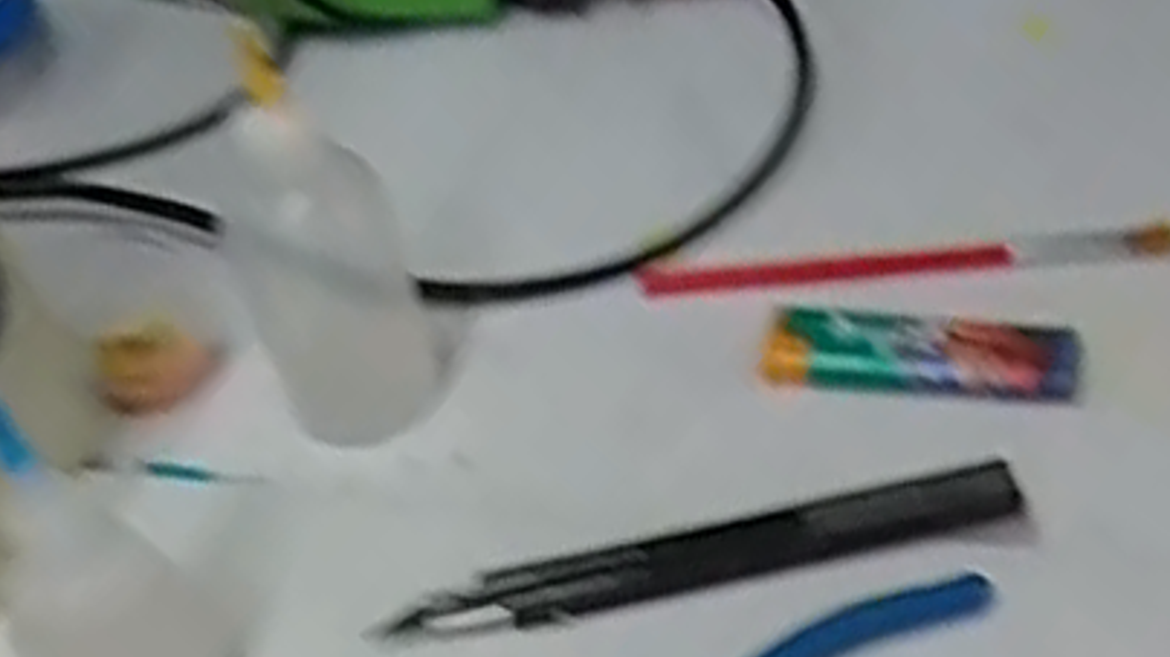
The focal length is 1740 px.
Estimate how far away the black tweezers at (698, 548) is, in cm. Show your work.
Edge pixels: (377, 630), (1020, 486)
Real size across the line of sight ≈ 14.7 cm
Apparent size = √((1020 - 377)² + (630 - 486)²) = 659 px
Depth = focal length × real size / apparent size = 1740 × 14.7 / 659 = 38.8 cm
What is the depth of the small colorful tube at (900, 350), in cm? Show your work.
Edge pixels: (763, 344), (1080, 366)
Real size across the line of sight ≈ 7.9 cm
Apparent size = √((1080 - 763)² + (366 - 344)²) = 318 px
Depth = focal length × real size / apparent size = 1740 × 7.9 / 318 = 43.2 cm
